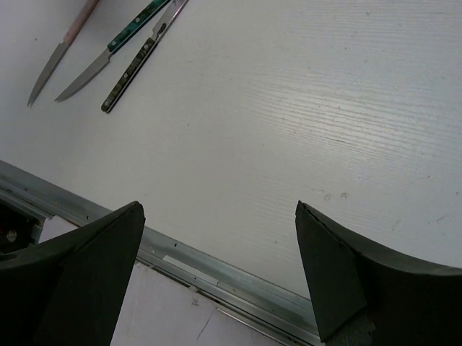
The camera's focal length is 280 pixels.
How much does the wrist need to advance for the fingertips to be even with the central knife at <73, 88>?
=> 28 centimeters ahead.
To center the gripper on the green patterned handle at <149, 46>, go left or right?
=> For the green patterned handle at <149, 46>, it's left.
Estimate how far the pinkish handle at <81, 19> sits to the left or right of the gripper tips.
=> About 22 centimeters left.
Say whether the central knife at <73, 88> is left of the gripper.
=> Yes.
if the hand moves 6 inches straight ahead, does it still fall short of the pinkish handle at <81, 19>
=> Yes.
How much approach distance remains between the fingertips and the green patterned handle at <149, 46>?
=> 27 centimeters along the approach axis.
